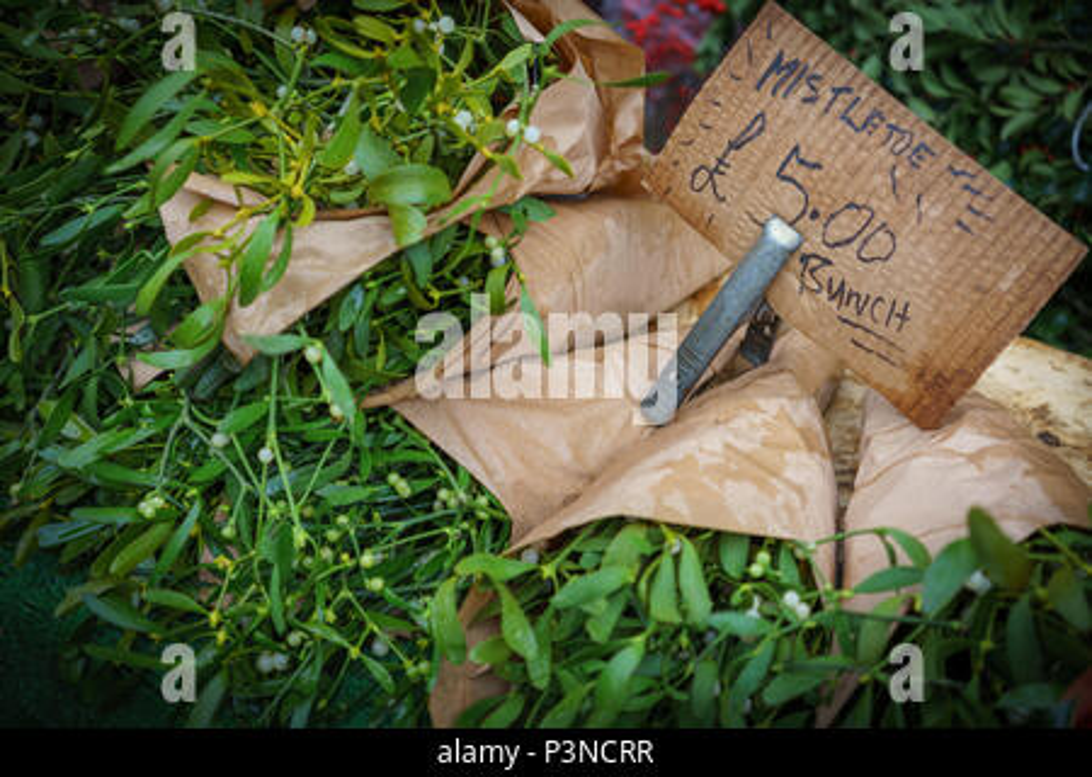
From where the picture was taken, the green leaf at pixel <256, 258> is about 43.8 centimeters away.
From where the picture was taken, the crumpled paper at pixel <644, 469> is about 48.6 centimeters away.
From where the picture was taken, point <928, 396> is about 50.4 centimeters away.
